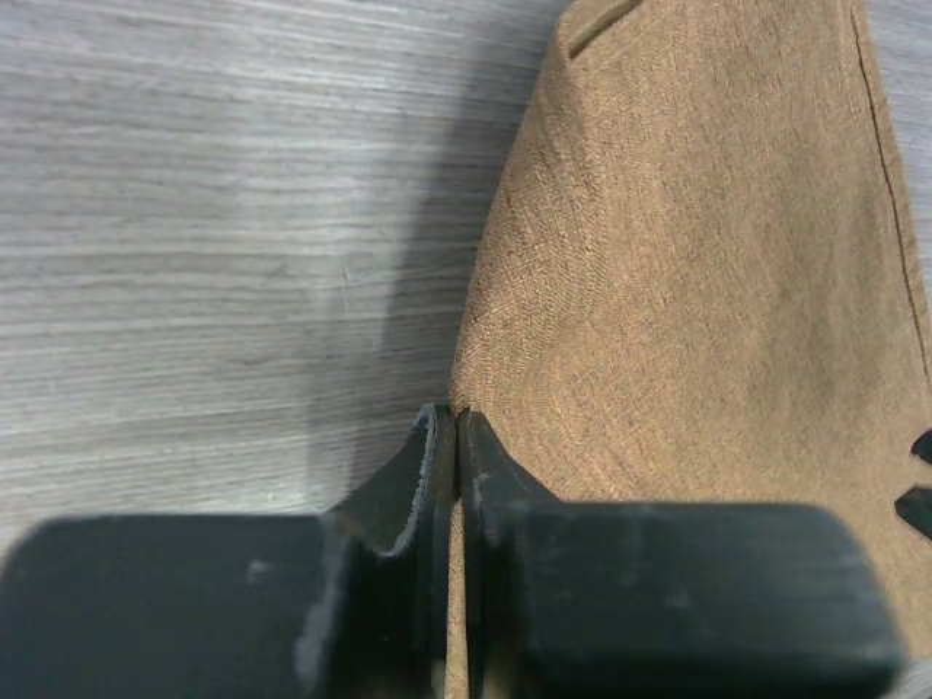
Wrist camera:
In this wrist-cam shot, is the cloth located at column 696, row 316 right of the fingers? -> Yes
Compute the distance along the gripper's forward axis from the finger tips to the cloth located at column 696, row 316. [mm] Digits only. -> 78
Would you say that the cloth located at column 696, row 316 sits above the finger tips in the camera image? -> Yes
